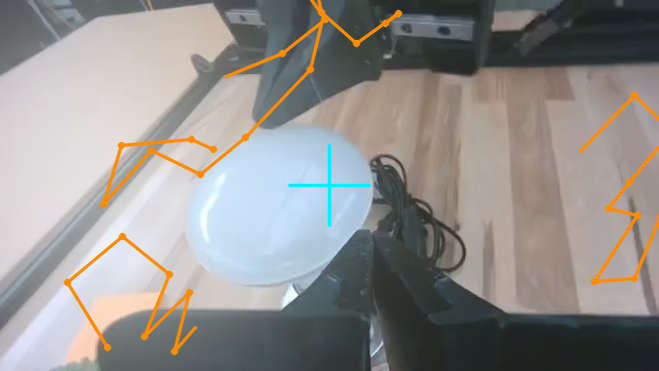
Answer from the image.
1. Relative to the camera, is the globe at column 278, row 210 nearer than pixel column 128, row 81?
yes
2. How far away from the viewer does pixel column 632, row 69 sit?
Estimated at 41.3 centimetres.
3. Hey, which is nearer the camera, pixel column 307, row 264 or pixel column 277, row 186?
Pixel column 307, row 264, by the look of it.
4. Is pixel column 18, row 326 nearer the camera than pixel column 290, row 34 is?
no
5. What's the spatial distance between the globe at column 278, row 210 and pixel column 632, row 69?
approx 50.0 centimetres
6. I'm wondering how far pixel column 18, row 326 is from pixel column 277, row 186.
My estimate is 37.9 centimetres.
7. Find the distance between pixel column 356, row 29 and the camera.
About 17.7 centimetres from the camera.
